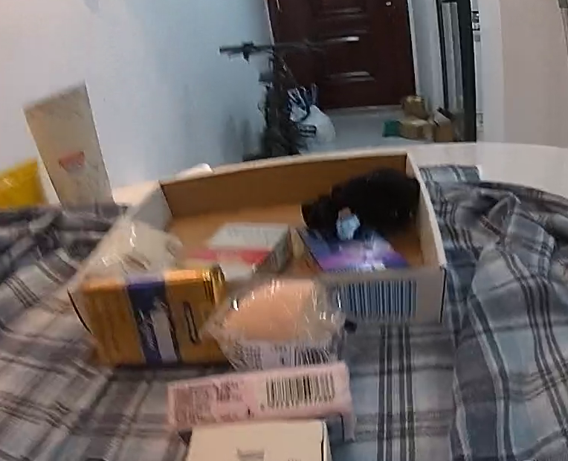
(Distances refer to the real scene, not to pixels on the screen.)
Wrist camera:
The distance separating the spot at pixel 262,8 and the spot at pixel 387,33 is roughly 1.09 m.
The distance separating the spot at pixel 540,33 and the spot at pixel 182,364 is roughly 1.52 m.
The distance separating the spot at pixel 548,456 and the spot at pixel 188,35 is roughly 2.26 m.
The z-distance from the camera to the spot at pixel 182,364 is 0.26 m.
